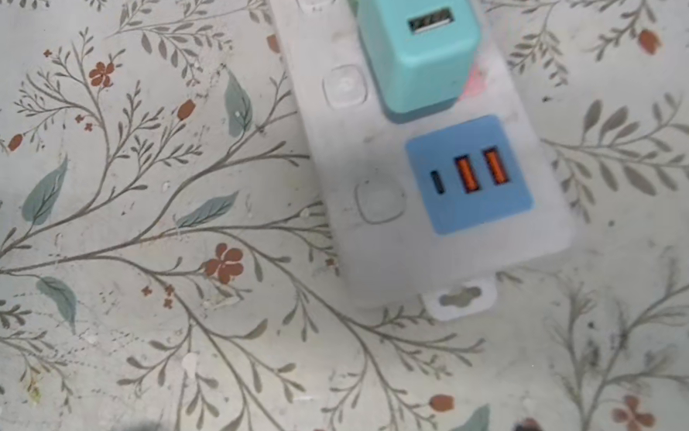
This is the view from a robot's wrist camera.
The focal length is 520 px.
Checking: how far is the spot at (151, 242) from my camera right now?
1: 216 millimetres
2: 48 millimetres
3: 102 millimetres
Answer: 1
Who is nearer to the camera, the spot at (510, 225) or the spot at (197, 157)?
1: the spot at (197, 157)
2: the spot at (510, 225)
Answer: 2
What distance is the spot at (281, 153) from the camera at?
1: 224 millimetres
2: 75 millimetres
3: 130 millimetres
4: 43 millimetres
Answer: 1
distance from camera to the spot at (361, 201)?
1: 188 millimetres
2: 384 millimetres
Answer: 1
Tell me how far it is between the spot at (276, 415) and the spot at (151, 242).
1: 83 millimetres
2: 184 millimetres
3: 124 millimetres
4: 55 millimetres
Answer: 1
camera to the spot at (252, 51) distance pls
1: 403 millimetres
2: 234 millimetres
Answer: 2
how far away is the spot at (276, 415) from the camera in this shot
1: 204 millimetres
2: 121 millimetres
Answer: 1
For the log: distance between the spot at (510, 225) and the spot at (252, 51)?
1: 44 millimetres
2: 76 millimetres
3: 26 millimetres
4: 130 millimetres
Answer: 4
